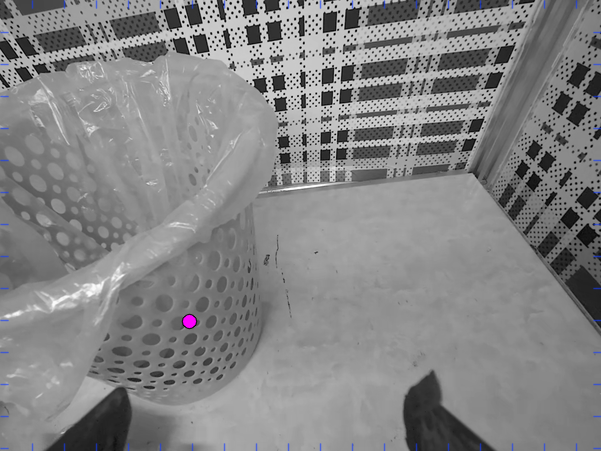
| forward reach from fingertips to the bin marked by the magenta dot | 9.8 centimetres |
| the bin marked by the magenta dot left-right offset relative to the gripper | 5.4 centimetres left |
